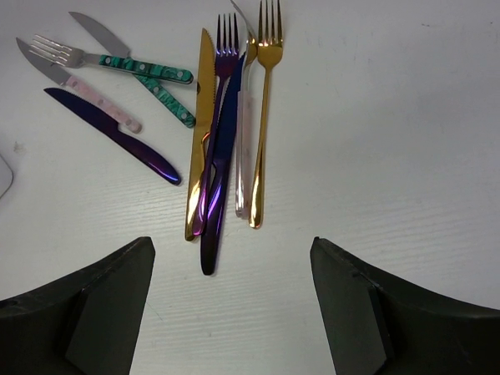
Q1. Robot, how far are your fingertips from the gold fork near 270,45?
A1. About 23.1 cm straight-line.

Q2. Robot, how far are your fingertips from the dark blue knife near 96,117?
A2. About 26.7 cm straight-line.

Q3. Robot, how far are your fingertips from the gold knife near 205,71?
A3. About 22.7 cm straight-line.

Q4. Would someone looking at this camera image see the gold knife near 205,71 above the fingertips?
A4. Yes.

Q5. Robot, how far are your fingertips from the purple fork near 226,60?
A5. About 22.8 cm straight-line.

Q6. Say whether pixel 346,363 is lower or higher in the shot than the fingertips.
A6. Pixel 346,363 is lower in the shot.

